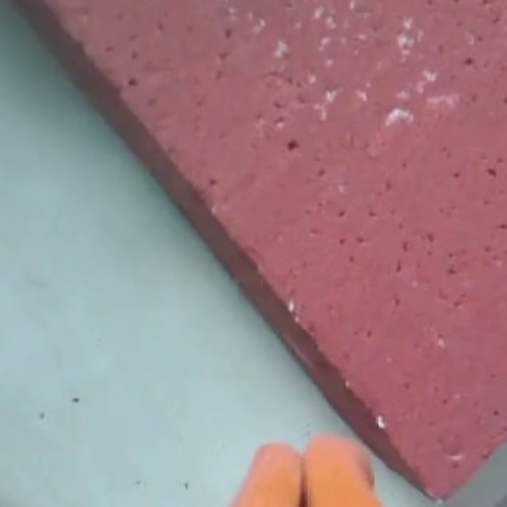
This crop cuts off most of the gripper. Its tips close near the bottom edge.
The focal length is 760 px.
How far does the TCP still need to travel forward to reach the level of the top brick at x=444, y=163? 9.3 centimeters
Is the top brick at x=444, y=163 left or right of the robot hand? right
